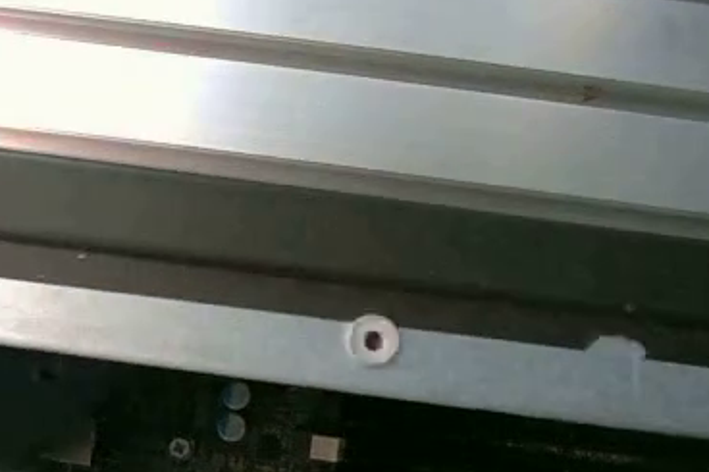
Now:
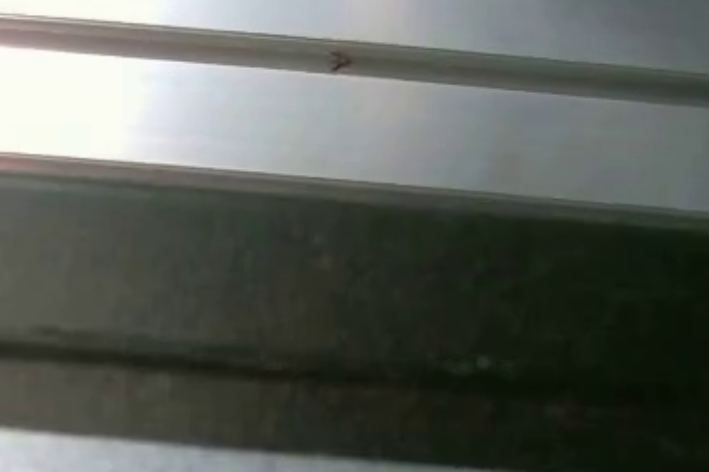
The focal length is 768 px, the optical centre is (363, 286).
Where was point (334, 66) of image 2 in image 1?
[582, 98]
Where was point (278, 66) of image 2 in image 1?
[540, 96]
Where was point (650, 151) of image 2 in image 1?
out of view
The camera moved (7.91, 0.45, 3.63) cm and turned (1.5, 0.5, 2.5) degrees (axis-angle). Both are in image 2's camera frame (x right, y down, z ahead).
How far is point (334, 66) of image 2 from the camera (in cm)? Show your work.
In image 1: (582, 98)
Lens distortion: small
Without the rotation = (582, 98) rotated by (-1.5, -0.5, -2.5) degrees = (566, 110)
Disparity in x = 566 - 334 = 232 px
Pixels from centre = 566 - 363 = 203 px
Depth = (focal length · move right - pixels from centre · move ahead) / disparity = (768 · 7.91 - 203 · 3.63) / 232 = (6074.88 - 736.89) / 232 = 5337.99 / 232 = 23.0 cm
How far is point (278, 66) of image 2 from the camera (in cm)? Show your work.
In image 1: (540, 96)
Lens distortion: small
Without the rotation = (540, 96) rotated by (-1.5, -0.5, -2.5) degrees = (524, 110)
Disparity in x = 524 - 278 = 246 px
Pixels from centre = 524 - 363 = 161 px
Depth = (focal length · move right - pixels from centre · move ahead) / disparity = (768 · 7.91 - 161 · 3.63) / 246 = (6074.88 - 584.43) / 246 = 5490.45 / 246 = 22.3 cm
